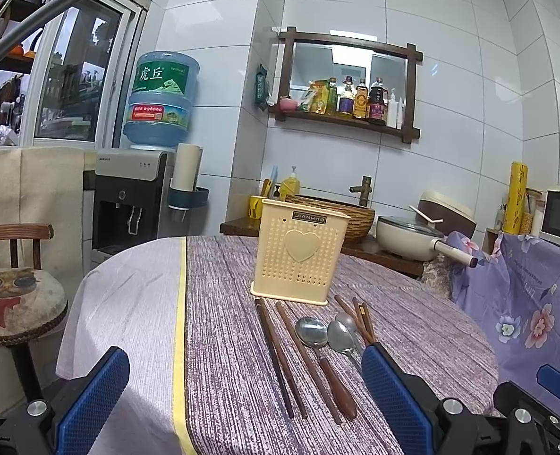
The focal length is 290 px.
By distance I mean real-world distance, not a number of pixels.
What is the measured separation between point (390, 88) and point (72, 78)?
146.7 cm

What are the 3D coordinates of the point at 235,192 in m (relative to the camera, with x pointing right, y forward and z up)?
(-0.186, 1.222, 0.152)

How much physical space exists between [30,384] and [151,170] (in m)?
0.77

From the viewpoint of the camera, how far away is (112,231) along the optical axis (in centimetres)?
99.7

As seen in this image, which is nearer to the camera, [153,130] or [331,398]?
[331,398]

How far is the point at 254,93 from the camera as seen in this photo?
3.929 ft

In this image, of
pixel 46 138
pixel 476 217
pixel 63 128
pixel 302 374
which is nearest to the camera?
pixel 302 374

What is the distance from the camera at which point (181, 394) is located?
21.2cm

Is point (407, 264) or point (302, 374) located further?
point (407, 264)

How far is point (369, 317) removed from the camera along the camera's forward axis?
1.449ft

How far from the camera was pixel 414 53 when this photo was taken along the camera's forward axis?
4.038ft

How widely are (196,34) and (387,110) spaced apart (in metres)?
0.97

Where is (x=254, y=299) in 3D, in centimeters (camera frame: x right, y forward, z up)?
(-4.0, 45.2, -11.5)

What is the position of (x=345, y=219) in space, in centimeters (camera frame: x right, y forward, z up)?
(10.4, 44.9, 1.4)

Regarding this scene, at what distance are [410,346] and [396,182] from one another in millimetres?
1169

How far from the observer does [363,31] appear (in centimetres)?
130.9

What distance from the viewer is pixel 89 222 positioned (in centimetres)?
98.3

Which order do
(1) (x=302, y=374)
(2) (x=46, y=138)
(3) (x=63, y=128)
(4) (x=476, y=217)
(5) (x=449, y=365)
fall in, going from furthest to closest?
(4) (x=476, y=217) > (3) (x=63, y=128) > (2) (x=46, y=138) > (5) (x=449, y=365) > (1) (x=302, y=374)

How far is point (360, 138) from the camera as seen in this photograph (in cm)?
140.4

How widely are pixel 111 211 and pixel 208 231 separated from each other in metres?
0.41

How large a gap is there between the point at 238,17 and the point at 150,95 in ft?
1.85

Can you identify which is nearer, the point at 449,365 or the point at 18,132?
the point at 449,365

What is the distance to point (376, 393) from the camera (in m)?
0.09
